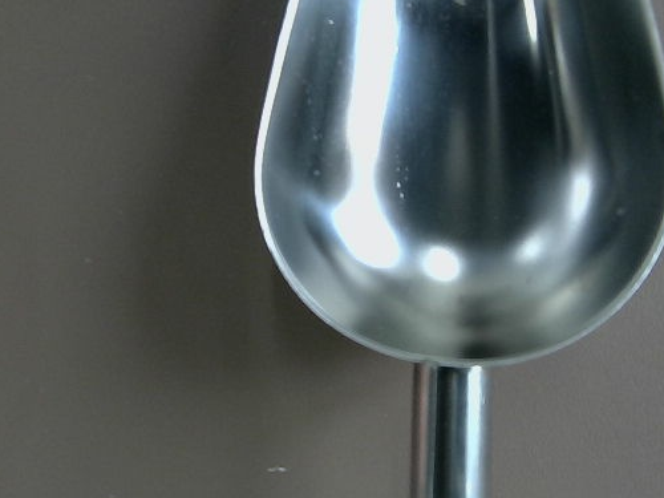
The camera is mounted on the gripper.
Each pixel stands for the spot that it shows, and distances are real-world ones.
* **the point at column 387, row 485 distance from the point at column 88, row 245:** 0.124m
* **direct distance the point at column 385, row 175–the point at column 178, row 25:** 0.088m
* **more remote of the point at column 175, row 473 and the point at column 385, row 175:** The point at column 175, row 473
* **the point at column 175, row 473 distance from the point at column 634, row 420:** 0.144m
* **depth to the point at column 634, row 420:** 0.175m
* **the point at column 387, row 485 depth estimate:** 0.190m
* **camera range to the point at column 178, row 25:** 0.199m
